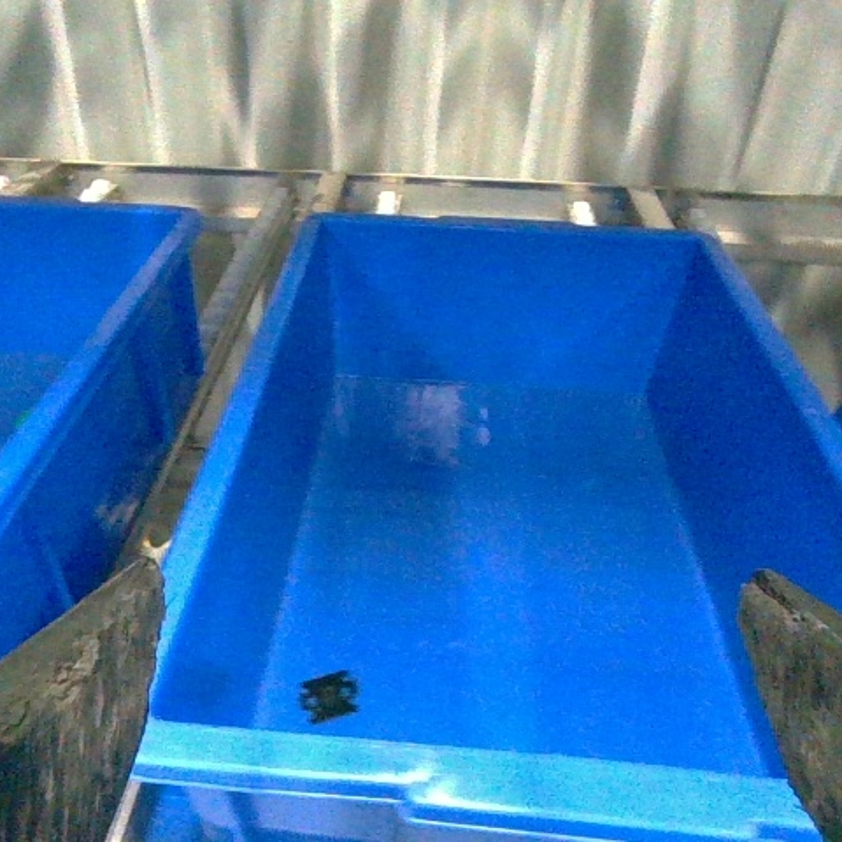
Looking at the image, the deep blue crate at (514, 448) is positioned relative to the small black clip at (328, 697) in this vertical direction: up.
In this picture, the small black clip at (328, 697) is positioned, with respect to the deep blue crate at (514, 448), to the left.
